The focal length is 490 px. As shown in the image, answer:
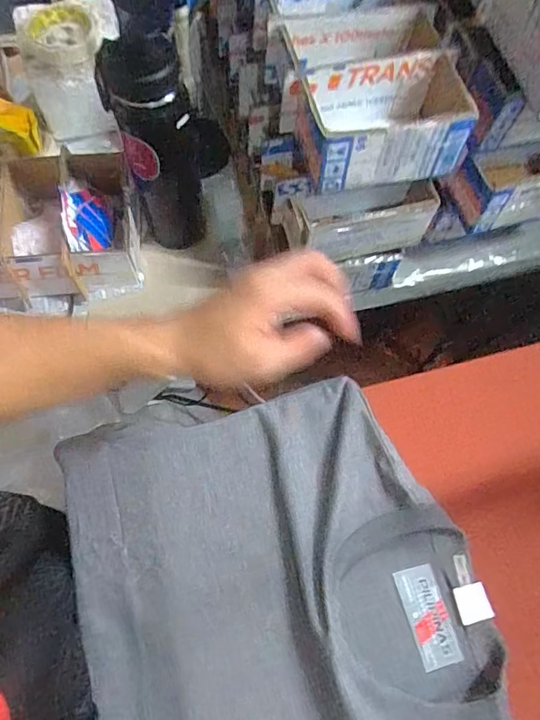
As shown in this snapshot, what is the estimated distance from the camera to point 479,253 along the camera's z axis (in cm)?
68.3

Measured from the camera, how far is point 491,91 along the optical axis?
484mm

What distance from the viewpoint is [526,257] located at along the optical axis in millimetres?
687

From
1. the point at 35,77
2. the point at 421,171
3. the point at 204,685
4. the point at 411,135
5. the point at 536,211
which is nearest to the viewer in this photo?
the point at 204,685

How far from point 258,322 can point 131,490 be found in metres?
0.199

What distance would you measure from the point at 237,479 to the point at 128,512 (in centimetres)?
9.5

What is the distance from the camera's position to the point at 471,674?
36.3 cm

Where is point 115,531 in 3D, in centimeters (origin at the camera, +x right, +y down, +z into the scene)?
(-12.9, 14.3, 40.7)

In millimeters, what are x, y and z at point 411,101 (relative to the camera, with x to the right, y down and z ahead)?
(153, -279, 527)

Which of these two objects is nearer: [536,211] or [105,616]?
[105,616]

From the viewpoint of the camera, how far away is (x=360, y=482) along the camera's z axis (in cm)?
41.2

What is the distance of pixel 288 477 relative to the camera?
16.23 inches

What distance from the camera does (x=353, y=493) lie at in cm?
40.8

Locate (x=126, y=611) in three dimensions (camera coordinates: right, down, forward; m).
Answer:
(-0.113, 0.197, 0.383)

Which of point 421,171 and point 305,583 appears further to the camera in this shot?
point 421,171

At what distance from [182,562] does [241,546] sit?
48 millimetres

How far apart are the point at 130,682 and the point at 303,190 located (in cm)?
47.7

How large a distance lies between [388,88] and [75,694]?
59.2cm

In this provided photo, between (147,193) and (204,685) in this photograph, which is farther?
(147,193)

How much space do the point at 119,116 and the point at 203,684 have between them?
0.511 m

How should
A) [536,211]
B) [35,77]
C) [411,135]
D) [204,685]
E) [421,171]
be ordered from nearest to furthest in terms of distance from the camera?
[204,685] → [411,135] → [421,171] → [536,211] → [35,77]

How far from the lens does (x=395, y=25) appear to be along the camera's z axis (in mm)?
525

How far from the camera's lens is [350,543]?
0.393m
